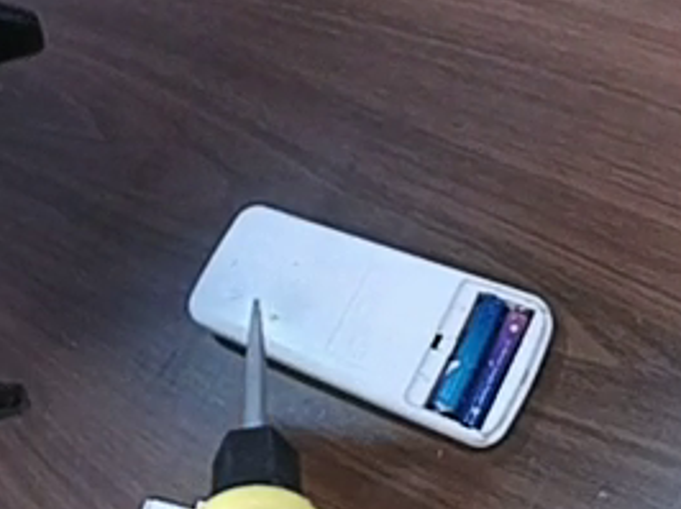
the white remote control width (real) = 5.4 centimeters.
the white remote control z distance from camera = 28.6 centimeters.
